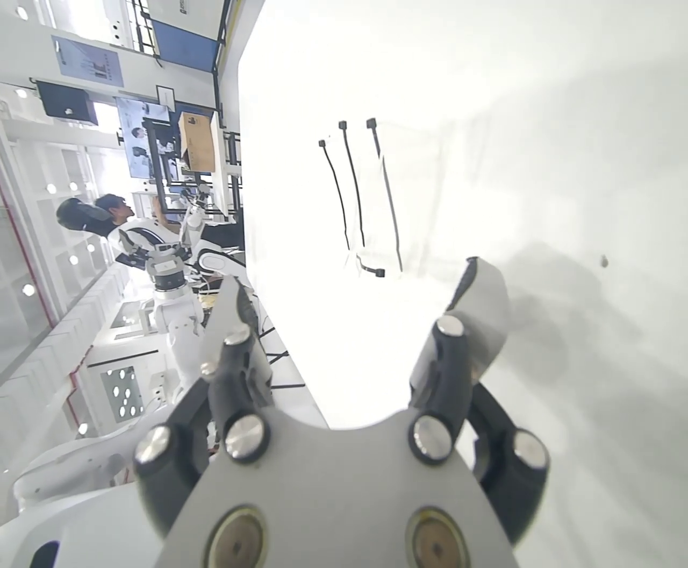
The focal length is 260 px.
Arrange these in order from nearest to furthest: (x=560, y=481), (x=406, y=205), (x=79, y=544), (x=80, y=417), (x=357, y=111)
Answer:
(x=560, y=481)
(x=406, y=205)
(x=357, y=111)
(x=79, y=544)
(x=80, y=417)

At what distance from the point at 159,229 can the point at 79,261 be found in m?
5.16

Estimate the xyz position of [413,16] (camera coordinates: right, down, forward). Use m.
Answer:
(0.040, -0.159, 0.151)

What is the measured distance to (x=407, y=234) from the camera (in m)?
0.18

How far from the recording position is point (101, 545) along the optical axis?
33.4 cm

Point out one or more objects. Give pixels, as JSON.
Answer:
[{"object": "zip ties", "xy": [357, 189]}]

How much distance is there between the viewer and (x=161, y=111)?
4.12 m

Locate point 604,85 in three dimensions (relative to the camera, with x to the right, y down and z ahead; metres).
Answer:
(0.093, -0.068, 0.088)

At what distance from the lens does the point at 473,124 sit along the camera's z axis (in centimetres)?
12.9

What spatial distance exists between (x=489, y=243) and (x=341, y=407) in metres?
0.26

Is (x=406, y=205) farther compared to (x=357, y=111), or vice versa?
(x=357, y=111)

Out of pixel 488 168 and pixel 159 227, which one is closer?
pixel 488 168

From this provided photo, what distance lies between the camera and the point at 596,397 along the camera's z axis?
99 mm

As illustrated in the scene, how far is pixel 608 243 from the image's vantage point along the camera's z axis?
9.2cm

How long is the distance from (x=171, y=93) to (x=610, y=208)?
610.6cm

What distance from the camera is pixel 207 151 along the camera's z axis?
5.443ft

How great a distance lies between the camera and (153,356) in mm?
4684

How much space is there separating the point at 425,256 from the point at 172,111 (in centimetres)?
588.7
